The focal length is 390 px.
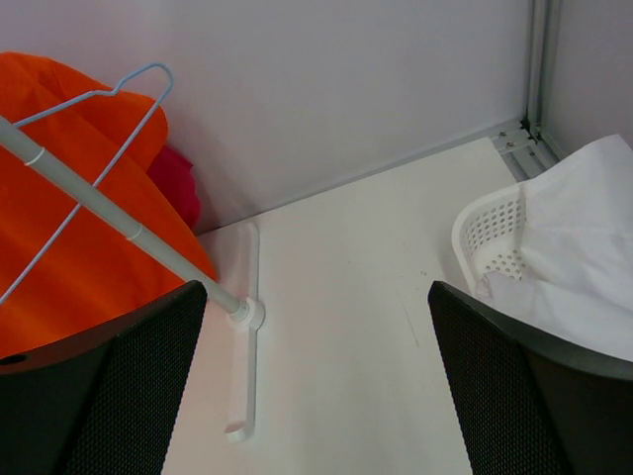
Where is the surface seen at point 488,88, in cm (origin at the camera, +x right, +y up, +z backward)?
(27.7, 25.2, -63.6)

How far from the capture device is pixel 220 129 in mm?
629

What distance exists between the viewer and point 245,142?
2.153 feet

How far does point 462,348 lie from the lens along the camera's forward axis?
11.4cm

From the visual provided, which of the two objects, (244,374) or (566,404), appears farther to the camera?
(244,374)

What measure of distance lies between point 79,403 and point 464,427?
0.329ft

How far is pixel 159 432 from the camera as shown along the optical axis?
0.108m

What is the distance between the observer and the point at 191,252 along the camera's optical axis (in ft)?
1.968

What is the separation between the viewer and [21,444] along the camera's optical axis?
0.062 m

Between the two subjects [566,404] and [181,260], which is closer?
[566,404]

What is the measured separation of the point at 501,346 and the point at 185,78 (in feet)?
1.925

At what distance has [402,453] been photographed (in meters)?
0.447

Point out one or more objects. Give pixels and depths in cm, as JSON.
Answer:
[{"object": "white basket", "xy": [485, 233], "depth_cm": 52.6}]

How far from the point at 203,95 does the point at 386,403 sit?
50.6cm

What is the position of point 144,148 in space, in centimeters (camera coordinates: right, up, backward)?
(-23.8, 12.4, -52.0)

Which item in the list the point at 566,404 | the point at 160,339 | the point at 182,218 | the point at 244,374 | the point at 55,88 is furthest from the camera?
the point at 182,218

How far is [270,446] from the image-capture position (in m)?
0.502

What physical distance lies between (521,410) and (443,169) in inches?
24.95
